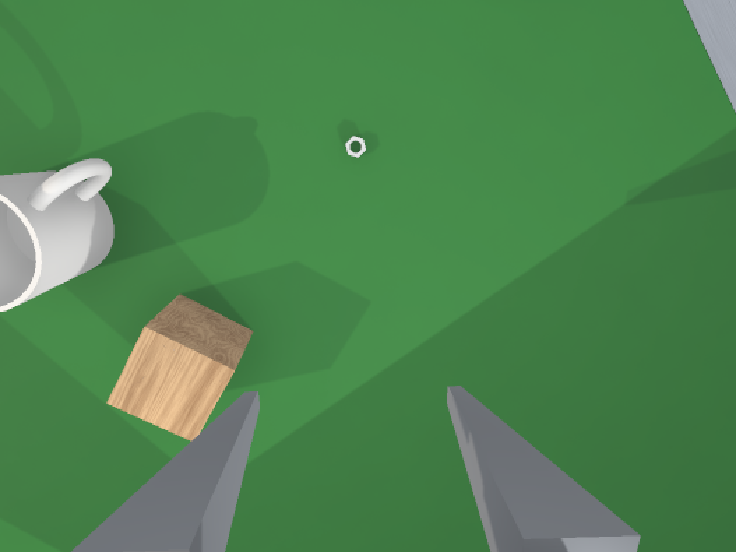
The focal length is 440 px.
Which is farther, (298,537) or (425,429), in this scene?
(298,537)

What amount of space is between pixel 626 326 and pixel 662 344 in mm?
37

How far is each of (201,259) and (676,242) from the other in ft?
1.188

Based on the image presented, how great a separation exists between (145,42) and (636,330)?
0.421 meters

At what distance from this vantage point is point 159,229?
1.031ft

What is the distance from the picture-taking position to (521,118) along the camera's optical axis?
12.13 inches

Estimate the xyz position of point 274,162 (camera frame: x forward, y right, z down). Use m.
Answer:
(0.306, -0.067, -0.080)

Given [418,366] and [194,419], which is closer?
[194,419]

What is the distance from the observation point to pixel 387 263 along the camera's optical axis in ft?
1.090

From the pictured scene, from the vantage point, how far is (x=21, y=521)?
37.9cm

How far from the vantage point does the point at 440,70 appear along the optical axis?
0.296 m

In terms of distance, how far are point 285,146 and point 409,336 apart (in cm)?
17.3

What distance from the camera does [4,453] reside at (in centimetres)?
35.9

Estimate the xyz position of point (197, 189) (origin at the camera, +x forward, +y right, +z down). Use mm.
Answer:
(308, -122, -62)

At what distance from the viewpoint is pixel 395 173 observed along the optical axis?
1.029 ft

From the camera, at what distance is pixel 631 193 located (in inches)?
12.94

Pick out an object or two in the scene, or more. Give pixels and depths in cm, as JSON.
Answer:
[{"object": "nut", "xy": [362, 144], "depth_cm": 30.0}, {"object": "cube", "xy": [180, 366], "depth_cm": 27.8}]

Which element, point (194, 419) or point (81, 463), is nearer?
point (194, 419)
